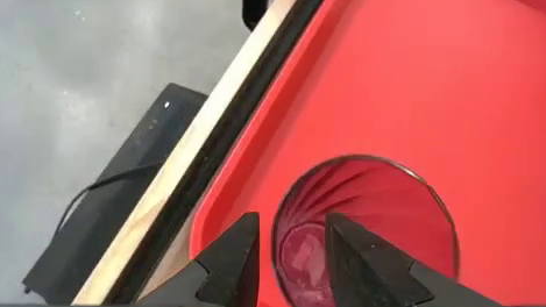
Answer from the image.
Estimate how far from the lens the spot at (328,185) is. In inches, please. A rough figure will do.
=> 7 inches
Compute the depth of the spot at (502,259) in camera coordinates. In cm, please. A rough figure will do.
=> 34 centimeters
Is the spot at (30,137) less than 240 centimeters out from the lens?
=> Yep
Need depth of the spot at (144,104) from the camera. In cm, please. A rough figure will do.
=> 124 centimeters
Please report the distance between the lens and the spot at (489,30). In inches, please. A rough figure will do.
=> 16 inches
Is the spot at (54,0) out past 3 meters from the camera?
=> Nope
